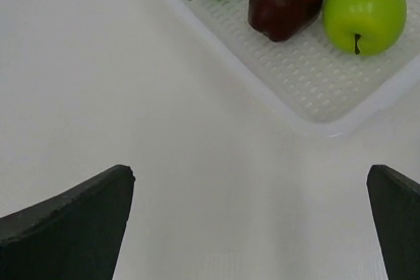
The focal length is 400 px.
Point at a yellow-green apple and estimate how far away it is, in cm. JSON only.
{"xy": [363, 11], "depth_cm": 36.3}
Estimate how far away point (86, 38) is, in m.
0.48
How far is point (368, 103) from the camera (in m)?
0.30
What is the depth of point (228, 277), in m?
0.36
